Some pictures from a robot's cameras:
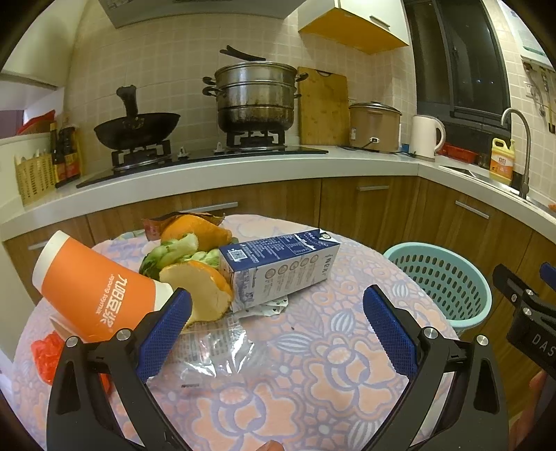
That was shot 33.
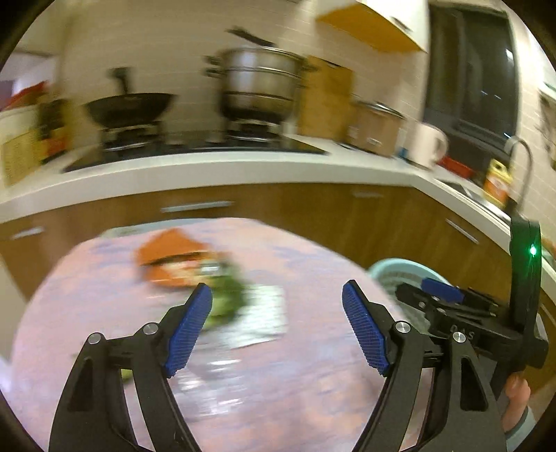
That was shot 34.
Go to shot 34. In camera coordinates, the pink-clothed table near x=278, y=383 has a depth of 17.0 centimetres.
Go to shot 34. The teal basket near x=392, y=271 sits 46.2 centimetres from the camera.
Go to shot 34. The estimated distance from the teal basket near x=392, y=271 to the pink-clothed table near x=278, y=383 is 40.9 centimetres.
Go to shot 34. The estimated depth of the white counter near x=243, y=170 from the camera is 41.5 centimetres.
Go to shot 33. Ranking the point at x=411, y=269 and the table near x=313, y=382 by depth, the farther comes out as the point at x=411, y=269.
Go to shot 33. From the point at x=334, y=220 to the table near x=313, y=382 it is 51.2 centimetres.
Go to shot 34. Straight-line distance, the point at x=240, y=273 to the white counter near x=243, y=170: 21.9 centimetres.
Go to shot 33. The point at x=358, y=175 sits 56.5 centimetres from the camera.
